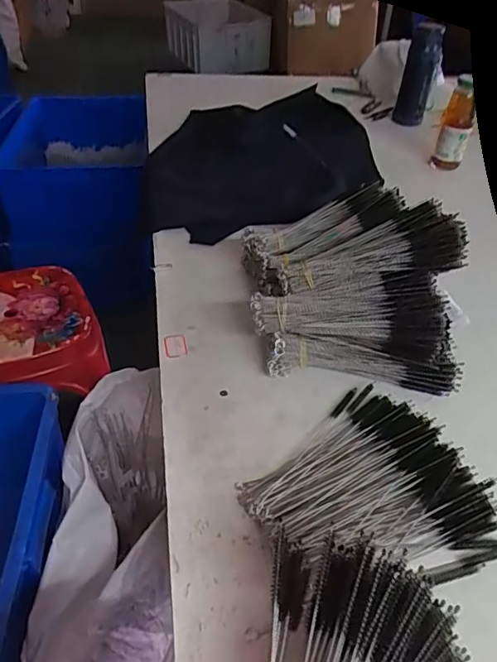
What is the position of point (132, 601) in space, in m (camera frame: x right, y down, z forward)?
(-0.128, 0.300, 0.587)

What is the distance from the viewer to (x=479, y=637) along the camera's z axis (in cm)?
38.7

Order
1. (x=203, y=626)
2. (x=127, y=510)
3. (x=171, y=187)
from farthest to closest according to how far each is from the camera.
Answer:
1. (x=171, y=187)
2. (x=127, y=510)
3. (x=203, y=626)

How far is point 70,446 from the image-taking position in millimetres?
712

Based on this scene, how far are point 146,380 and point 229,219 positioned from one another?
273 mm

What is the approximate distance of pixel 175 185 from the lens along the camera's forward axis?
1.146 metres

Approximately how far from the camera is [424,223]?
1.889 feet

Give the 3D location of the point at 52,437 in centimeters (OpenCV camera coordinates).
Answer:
(-28.3, 15.4, 76.3)

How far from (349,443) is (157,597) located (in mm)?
314

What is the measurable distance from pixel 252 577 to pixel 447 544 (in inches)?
6.44

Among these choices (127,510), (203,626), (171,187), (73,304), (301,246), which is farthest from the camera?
(171,187)

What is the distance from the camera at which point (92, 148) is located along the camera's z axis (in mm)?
1807

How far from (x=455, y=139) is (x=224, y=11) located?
5.848 feet

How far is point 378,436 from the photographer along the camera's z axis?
1.653 ft

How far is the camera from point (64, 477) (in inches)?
27.42

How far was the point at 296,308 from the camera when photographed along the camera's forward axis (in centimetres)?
57.1

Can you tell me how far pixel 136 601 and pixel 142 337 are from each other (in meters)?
1.069

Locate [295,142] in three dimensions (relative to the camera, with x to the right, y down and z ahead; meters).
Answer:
(0.095, -0.384, 1.076)

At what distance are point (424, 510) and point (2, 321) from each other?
0.815 m

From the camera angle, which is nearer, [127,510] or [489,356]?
[489,356]

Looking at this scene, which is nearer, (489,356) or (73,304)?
(489,356)

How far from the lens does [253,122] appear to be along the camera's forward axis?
1.105 m

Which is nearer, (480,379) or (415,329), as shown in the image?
(415,329)
